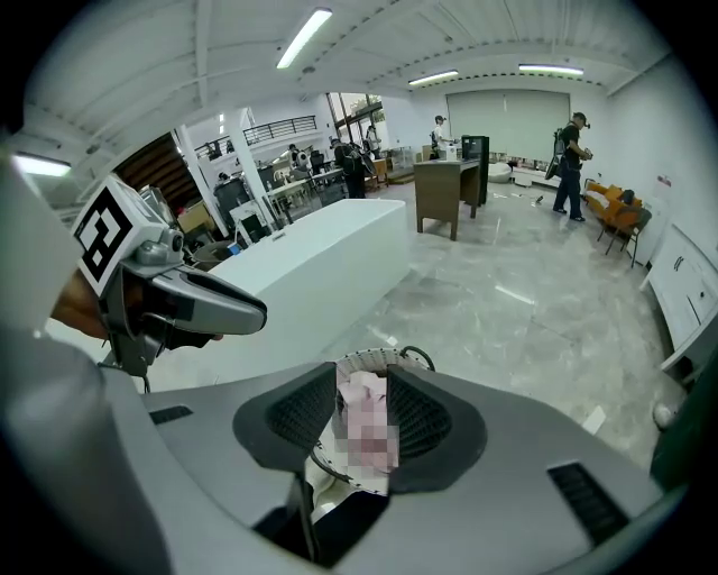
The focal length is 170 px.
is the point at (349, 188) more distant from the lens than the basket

yes

